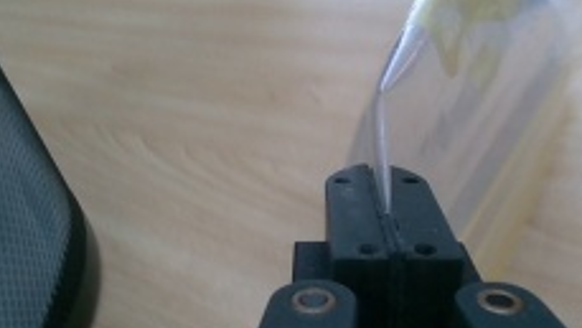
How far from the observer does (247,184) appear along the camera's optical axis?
26.0 cm

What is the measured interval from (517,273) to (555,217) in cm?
3.1

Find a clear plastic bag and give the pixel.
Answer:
(479, 67)

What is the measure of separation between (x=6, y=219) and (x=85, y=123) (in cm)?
14.7

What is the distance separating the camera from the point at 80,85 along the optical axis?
0.362 metres

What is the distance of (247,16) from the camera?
0.381m

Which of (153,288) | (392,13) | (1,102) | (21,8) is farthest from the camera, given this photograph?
(21,8)

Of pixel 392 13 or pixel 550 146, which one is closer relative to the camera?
pixel 550 146

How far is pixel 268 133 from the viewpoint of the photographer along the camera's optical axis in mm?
284

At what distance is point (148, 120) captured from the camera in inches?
12.43

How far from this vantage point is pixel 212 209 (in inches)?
9.97

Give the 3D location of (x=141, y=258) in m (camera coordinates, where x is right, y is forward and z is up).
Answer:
(-0.064, 0.242, -0.041)

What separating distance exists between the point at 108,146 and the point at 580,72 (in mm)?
248

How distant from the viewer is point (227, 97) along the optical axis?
0.316 metres

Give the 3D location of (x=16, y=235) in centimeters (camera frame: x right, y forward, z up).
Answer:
(-9.4, 19.5, -2.5)

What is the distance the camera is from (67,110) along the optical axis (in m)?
0.342

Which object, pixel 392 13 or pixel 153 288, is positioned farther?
pixel 392 13
